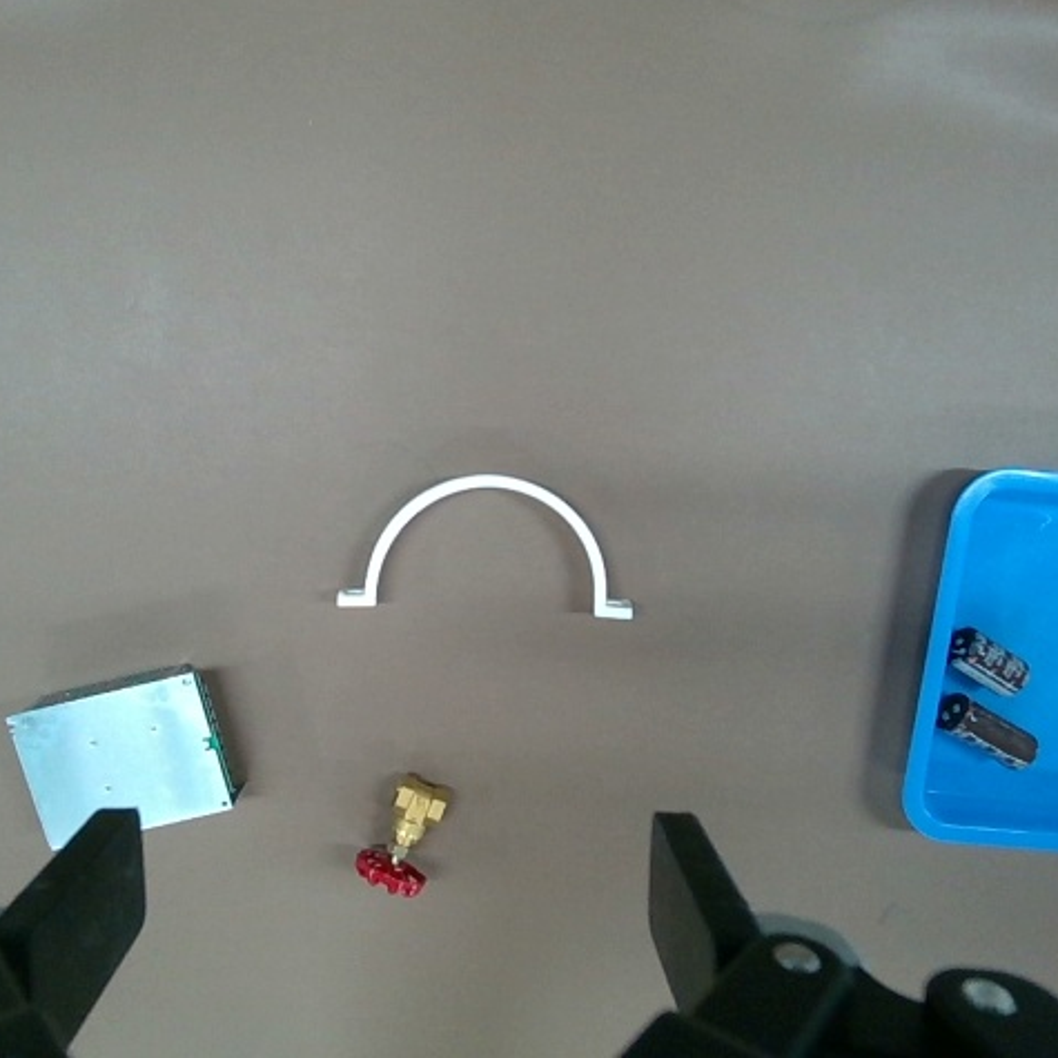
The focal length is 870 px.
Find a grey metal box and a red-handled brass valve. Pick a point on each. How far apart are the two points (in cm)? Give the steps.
Grey metal box: at (128, 753), depth: about 57.4 cm
Red-handled brass valve: at (404, 836), depth: about 59.5 cm
Difference in the image plane: about 19.3 cm
Depth difference = 59.5 - 57.4 = 2.1 cm
Total distance = sqrt(difference in the image plane^2 + depth difference^2) = sqrt(19.3^2 + 2.1^2) = 19.4 cm
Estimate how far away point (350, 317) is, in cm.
57.3
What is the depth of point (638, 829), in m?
0.625
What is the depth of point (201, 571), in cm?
59.4
